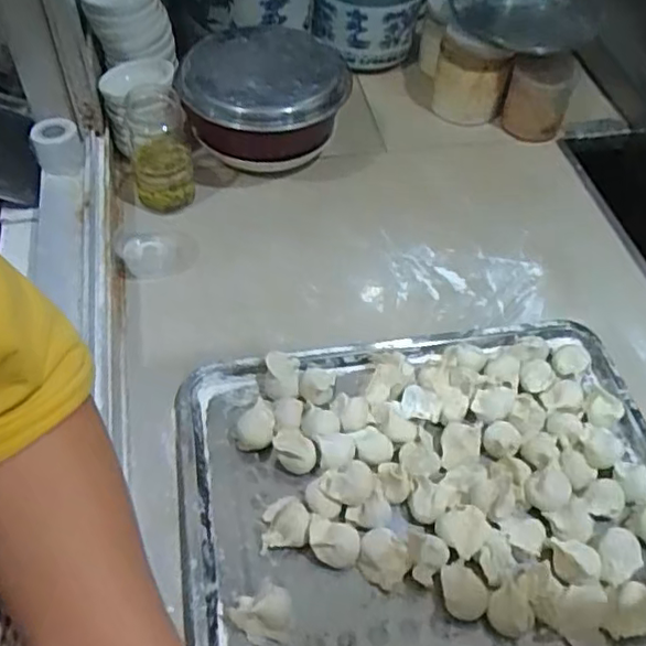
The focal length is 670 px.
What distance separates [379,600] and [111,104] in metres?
0.597

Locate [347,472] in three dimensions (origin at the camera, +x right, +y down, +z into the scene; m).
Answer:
(0.021, 0.125, 0.559)

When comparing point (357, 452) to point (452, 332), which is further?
point (452, 332)

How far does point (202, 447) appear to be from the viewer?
1.974 ft

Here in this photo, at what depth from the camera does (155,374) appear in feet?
2.179

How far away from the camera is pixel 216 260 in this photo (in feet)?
2.470

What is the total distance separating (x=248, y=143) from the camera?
779 millimetres

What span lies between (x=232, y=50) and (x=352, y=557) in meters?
0.573

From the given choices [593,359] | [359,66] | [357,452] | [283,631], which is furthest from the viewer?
[359,66]

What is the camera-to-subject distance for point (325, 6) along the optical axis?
35.26 inches

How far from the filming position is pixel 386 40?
3.059ft

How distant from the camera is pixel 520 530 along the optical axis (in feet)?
1.835

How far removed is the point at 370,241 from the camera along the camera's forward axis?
76.9 centimetres

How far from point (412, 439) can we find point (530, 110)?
0.511 meters

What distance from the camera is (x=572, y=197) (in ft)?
2.821

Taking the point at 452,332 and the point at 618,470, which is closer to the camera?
the point at 618,470

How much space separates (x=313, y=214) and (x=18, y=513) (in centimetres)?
54.6

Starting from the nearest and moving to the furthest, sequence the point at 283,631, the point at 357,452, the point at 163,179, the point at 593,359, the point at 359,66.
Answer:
the point at 283,631 < the point at 357,452 < the point at 593,359 < the point at 163,179 < the point at 359,66

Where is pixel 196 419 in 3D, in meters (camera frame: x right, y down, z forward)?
(-0.117, 0.089, 0.621)

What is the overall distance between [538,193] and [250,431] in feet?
1.734

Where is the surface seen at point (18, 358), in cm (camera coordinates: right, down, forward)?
(-14.6, 1.7, 32.0)

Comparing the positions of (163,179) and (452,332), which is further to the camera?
(163,179)

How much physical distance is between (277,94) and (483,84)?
310mm
